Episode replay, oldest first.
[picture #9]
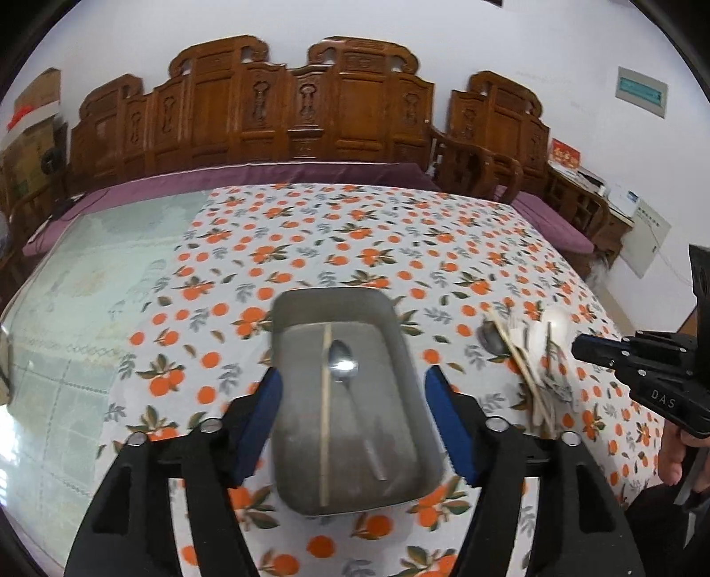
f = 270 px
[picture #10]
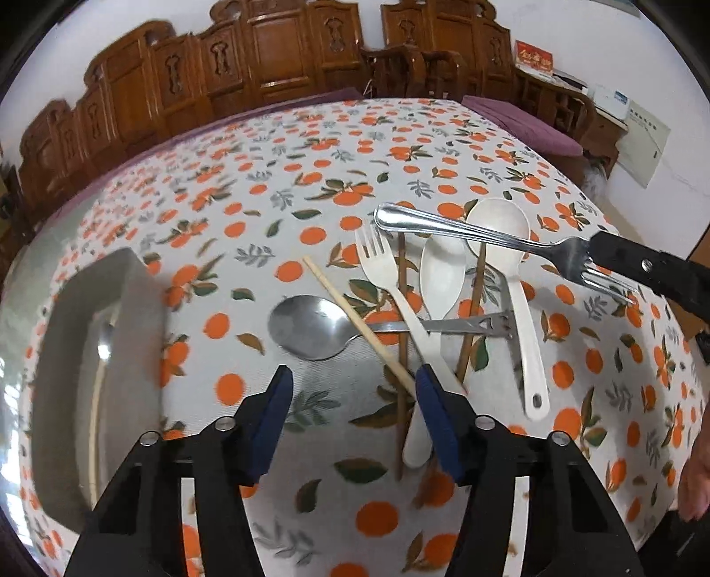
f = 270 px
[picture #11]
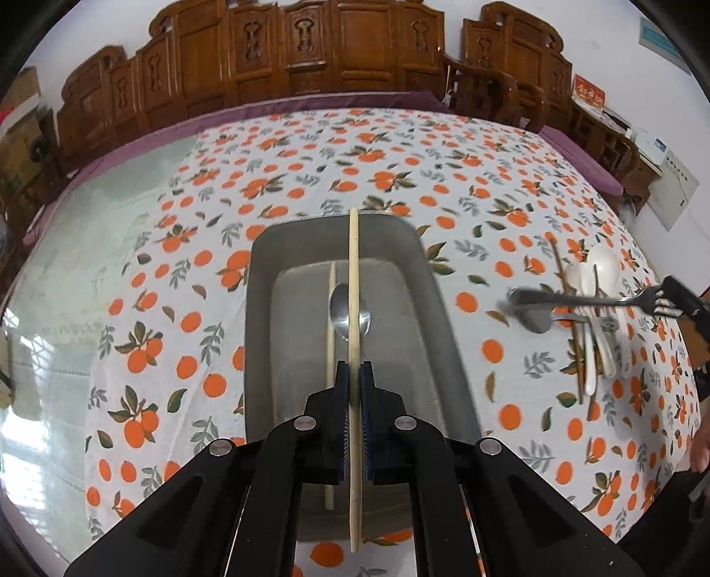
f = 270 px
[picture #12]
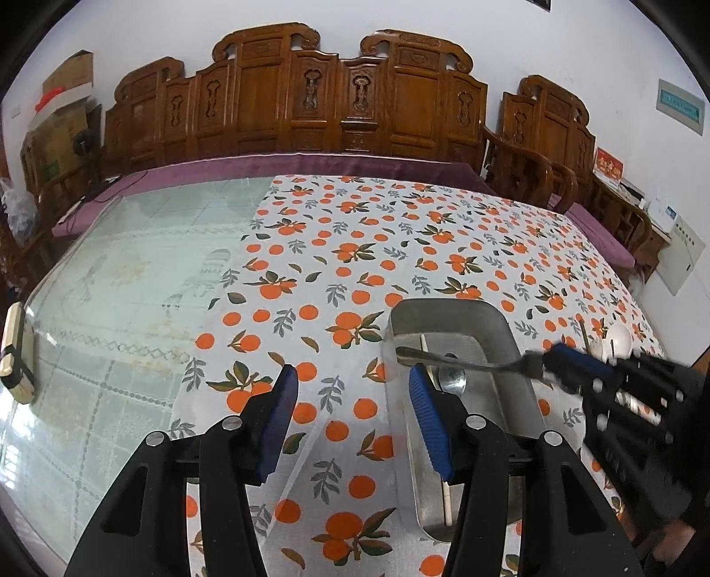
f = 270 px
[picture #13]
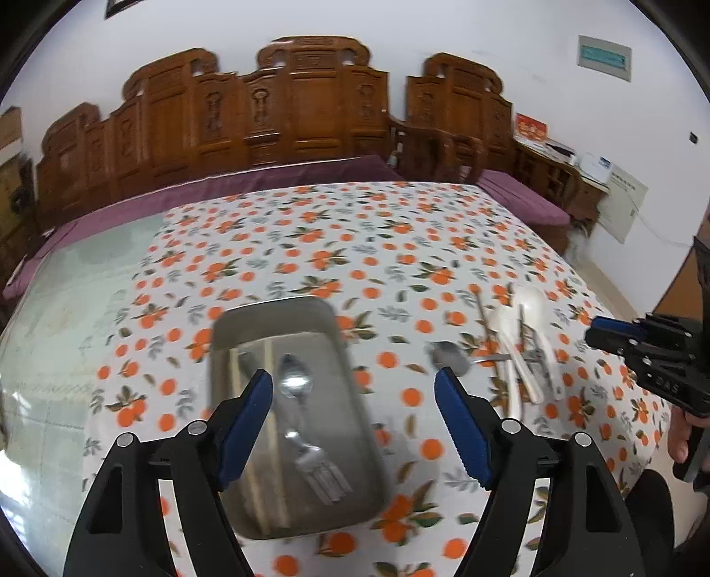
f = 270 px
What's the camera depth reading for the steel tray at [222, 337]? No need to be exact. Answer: 25 cm
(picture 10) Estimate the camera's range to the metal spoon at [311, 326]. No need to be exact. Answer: 17 cm
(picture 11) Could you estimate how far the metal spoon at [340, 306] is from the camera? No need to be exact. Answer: 20 cm
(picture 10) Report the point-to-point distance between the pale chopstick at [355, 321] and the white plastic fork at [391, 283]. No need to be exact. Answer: 4 cm
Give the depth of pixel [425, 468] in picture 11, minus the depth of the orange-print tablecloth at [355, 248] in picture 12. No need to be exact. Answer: -33 cm
